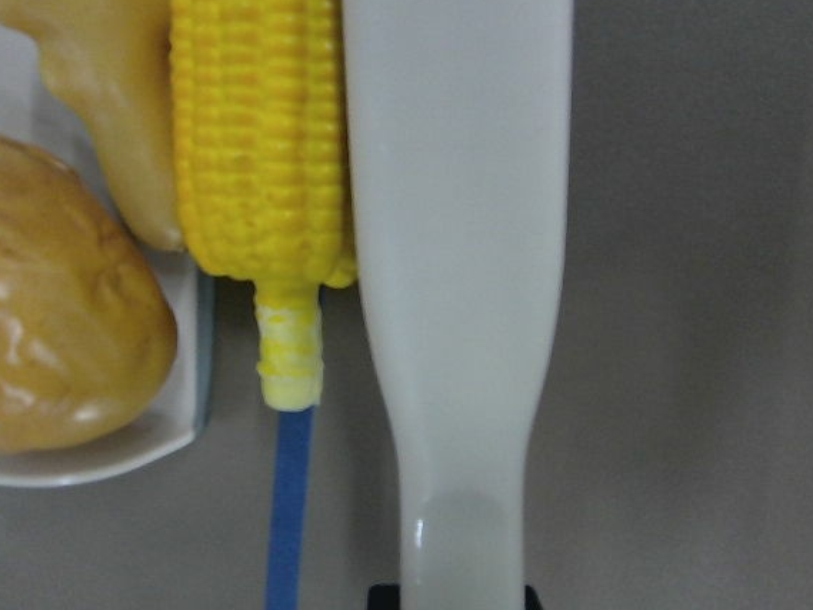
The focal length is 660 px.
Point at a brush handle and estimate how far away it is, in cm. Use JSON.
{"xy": [459, 10], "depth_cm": 10.8}
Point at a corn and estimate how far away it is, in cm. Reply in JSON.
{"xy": [262, 185], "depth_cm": 13.3}
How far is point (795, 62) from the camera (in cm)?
15.4
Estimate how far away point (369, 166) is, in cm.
11.8
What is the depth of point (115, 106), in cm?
14.4
